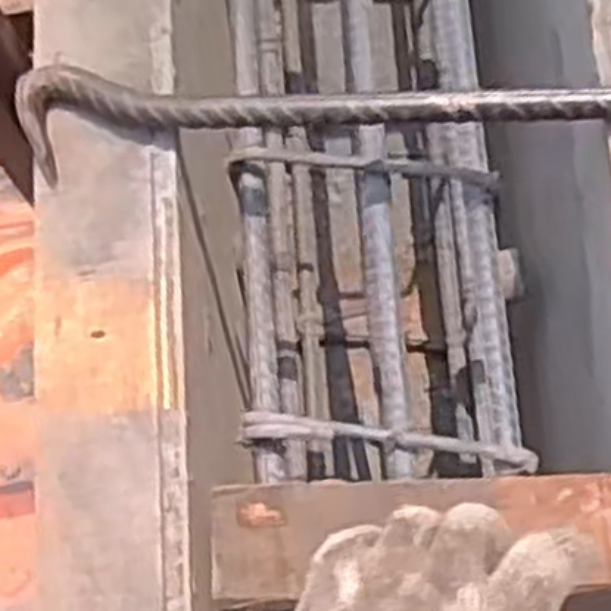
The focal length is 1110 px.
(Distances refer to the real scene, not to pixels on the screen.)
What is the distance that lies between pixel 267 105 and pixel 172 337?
119 millimetres

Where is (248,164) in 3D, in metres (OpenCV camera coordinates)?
(-0.031, -0.076, 0.612)

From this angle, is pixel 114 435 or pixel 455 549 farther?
pixel 114 435

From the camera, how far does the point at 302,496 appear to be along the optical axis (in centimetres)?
51.8

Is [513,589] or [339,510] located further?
[339,510]

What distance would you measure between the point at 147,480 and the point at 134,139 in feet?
0.56

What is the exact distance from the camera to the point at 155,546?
1.648 feet

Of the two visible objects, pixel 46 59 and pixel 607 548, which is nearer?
pixel 607 548

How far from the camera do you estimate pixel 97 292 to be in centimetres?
54.0

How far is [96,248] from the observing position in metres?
0.55

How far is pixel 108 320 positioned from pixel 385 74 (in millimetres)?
562

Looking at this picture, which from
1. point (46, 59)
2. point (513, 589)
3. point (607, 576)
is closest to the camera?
point (513, 589)

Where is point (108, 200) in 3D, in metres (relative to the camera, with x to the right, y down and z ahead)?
(-0.096, -0.051, 0.556)

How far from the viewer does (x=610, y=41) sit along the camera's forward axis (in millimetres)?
554

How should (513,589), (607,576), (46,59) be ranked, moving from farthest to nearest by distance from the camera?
(46,59), (607,576), (513,589)

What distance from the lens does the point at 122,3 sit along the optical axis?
1.941ft

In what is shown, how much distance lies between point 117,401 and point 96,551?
70 millimetres

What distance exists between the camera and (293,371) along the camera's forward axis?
2.460 feet

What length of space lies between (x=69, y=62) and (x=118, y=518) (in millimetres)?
234

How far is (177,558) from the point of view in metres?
0.50

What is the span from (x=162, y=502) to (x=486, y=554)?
167 mm

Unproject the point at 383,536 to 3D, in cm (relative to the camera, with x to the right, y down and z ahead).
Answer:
(3.0, 9.0, 42.7)

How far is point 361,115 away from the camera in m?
0.54
